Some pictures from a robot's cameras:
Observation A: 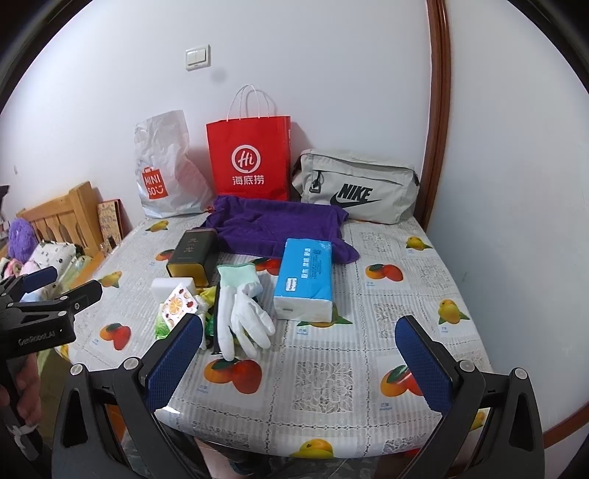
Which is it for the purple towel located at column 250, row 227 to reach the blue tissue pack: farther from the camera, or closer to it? closer
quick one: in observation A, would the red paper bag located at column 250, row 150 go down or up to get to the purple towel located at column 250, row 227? down
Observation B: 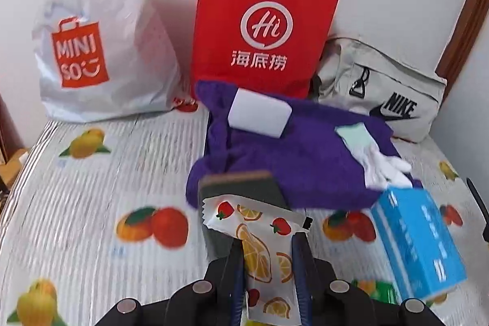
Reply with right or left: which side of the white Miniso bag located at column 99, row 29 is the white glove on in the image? right
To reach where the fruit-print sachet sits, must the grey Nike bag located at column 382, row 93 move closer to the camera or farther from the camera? closer
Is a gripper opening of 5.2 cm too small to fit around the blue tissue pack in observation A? yep
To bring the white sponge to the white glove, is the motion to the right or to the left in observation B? right
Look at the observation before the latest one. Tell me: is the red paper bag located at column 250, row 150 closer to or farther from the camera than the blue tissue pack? farther
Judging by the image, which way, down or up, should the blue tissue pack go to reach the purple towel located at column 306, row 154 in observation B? up
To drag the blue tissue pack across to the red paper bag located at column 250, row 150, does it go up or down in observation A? up
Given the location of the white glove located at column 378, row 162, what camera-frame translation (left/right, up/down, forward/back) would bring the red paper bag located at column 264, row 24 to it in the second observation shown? right by 18.3 cm; down by 22.1 cm; forward by 2.7 cm
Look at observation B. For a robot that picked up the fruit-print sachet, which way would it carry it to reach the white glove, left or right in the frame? right
